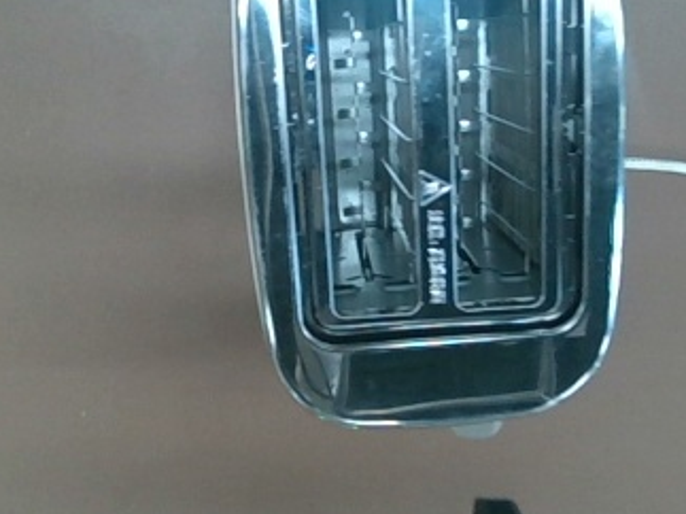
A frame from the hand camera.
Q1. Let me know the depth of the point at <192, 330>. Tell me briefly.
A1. Depth: 53.8 cm.

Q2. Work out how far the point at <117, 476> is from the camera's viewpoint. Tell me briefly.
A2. About 56.1 cm.

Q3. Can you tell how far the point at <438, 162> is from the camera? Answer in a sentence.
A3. I'd say 34.2 cm.

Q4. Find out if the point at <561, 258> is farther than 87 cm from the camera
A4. nope

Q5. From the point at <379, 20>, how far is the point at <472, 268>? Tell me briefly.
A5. Best guess: 12.4 cm.

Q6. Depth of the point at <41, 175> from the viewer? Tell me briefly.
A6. Somewhere near 50.6 cm.

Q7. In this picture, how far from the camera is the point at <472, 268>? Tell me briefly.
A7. 39.1 cm from the camera.

